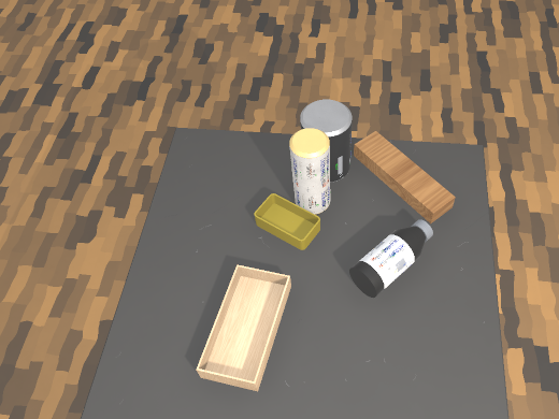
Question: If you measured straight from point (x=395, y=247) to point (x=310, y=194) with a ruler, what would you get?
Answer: 144 mm

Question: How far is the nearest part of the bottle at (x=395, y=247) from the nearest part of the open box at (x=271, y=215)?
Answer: 80 mm

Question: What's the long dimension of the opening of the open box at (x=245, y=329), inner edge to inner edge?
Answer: 145 mm

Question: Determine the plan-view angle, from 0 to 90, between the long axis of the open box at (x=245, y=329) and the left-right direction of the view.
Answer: 73°

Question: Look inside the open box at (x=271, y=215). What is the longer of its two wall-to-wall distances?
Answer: 83 mm

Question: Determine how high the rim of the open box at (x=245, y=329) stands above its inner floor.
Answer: 26 mm

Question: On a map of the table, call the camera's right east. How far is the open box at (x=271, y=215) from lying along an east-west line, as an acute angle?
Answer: 36°

